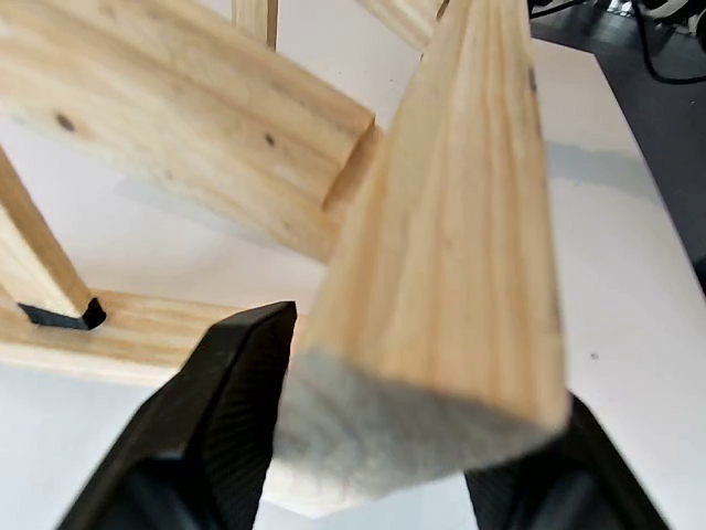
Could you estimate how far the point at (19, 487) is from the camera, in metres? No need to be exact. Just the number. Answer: 0.13
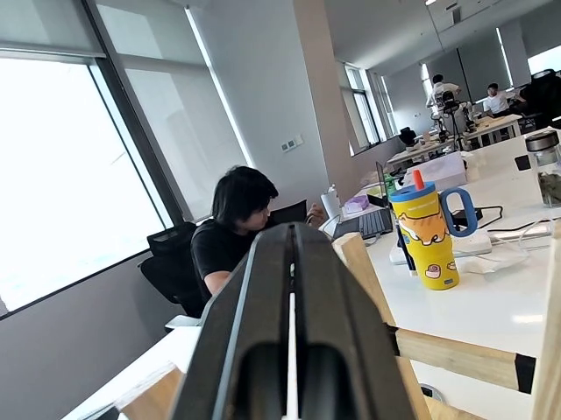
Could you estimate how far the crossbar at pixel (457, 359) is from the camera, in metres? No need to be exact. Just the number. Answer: 0.16
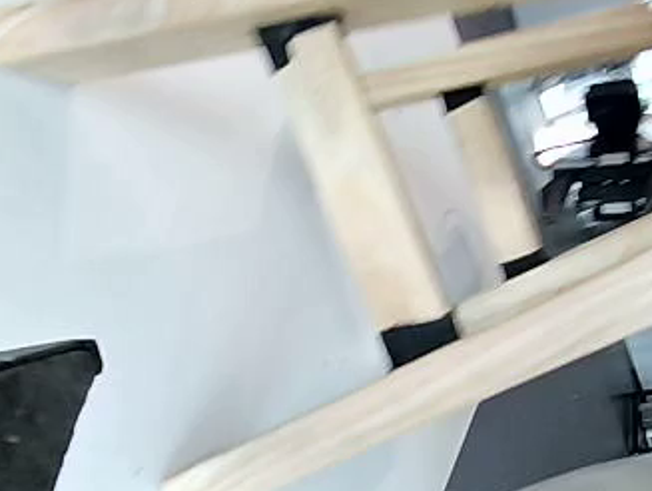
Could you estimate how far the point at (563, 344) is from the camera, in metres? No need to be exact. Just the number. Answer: 0.17
